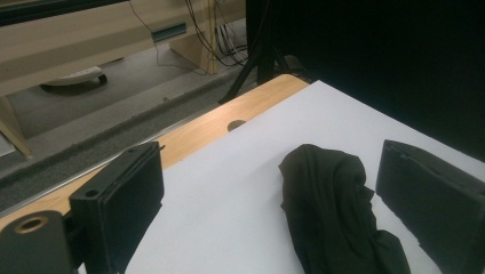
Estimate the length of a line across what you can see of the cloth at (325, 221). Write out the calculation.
Real span ~ 10.5 cm
Opposite edges: (291, 237), (371, 202)
Span in the image = sqrt((371 - 291)**2 + (237 - 202)**2) = 87 px
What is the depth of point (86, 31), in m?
1.11
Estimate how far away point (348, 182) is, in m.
0.29
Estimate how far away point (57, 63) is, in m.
1.11
